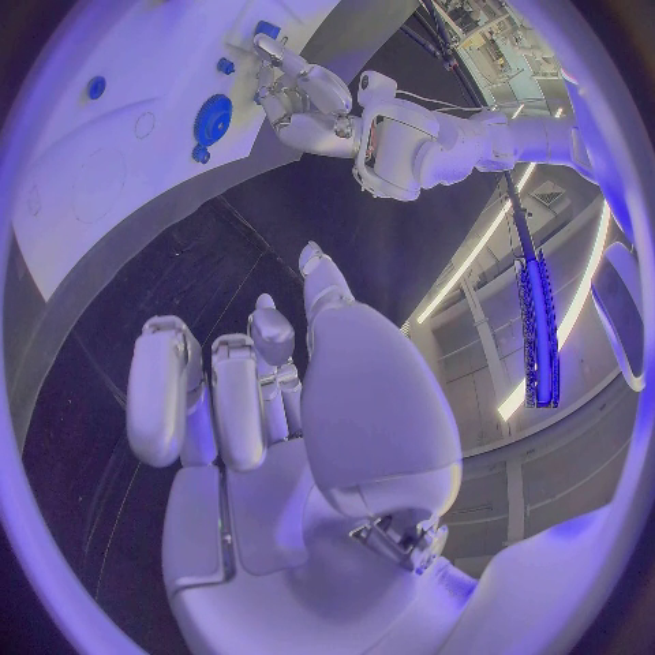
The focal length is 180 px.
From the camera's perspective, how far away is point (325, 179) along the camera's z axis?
0.871 meters

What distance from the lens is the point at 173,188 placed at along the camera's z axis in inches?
7.38

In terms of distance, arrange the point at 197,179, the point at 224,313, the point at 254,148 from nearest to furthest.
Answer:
1. the point at 197,179
2. the point at 254,148
3. the point at 224,313

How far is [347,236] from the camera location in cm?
105.0

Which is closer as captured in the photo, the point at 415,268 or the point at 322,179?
the point at 322,179

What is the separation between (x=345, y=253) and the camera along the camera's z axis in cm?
110.4

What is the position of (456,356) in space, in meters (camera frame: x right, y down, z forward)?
(2.084, 0.367, 2.369)

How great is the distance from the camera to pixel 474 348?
220.6 cm

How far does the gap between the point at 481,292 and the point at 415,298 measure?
2000 millimetres

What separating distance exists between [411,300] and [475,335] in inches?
74.61

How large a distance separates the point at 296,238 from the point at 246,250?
0.301 m

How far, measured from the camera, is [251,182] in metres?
0.828

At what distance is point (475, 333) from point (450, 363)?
1.781 feet

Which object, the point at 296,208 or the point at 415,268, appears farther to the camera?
the point at 415,268

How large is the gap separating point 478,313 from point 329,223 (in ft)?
7.991

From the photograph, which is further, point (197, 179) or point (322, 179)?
point (322, 179)

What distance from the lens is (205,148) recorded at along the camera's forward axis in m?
0.178

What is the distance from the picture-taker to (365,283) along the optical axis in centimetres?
122.2

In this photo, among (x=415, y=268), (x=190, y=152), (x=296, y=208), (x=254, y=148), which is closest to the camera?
(x=190, y=152)

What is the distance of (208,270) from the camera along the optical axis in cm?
74.7

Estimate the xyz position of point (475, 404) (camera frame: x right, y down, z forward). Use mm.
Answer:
(2219, 892, 2002)

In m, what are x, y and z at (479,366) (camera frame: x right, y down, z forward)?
(2.344, 0.466, 2.099)

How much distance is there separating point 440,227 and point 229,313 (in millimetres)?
1337
